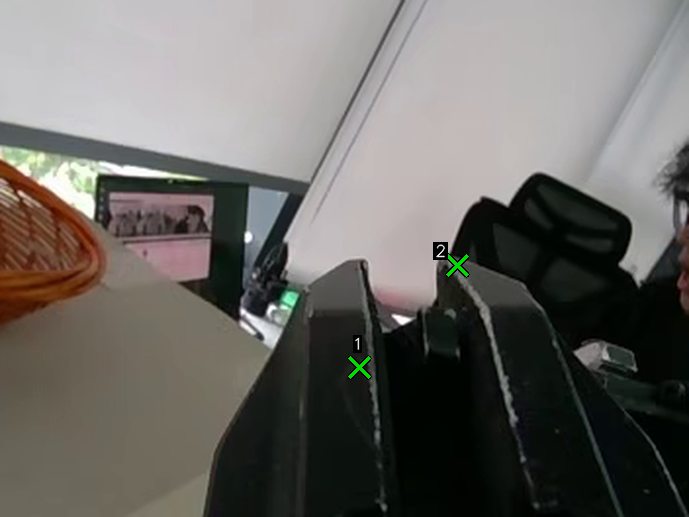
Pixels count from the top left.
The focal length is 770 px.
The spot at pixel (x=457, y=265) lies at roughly 3.6 in from the camera.
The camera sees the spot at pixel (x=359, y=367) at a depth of 2.8 in.
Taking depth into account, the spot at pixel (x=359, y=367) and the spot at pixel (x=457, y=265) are 1.0 in apart.
